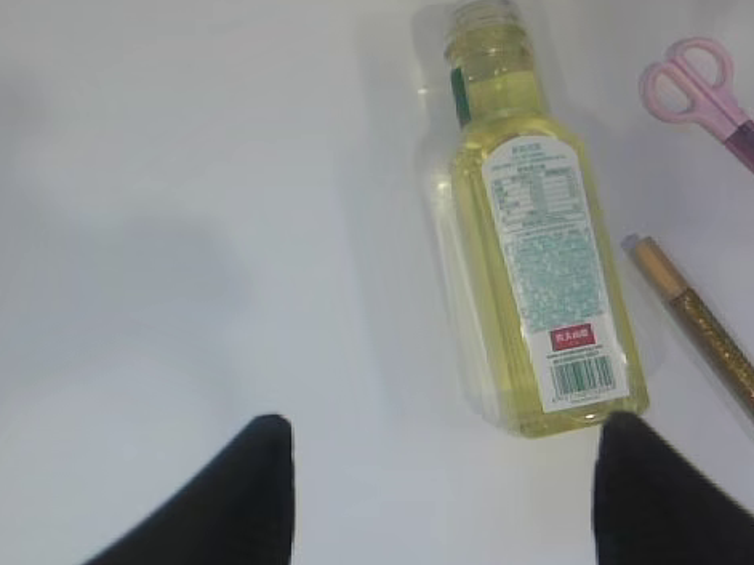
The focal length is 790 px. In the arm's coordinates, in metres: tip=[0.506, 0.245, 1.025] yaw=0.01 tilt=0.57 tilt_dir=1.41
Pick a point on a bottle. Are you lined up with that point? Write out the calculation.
Bottle: pixel (535, 279)
Going straight down, the gripper lands at: (378, 431)
Error right in the picture ~ 0.063 m
Error up in the picture ~ 0.064 m
Picture right, in the arm's axes = (cos(yaw), sin(yaw)) = (cos(0.01), sin(0.01)) = (1.000, 0.010)
Picture up, in the arm's axes = (-sin(yaw), cos(yaw)) = (-0.010, 1.000)
Move = error right * picture right + error up * picture up = 0.063 * (1.000, 0.010) + 0.064 * (-0.010, 1.000) = (0.062, 0.065) m
Goal = tip + move = (0.506, 0.245) + (0.062, 0.065) = (0.568, 0.310) m
Length of the move = sqrt(0.062**2 + 0.065**2) = 0.090 m
Lined up (within 0.02 m)? 0.090 >= 0.02, so no
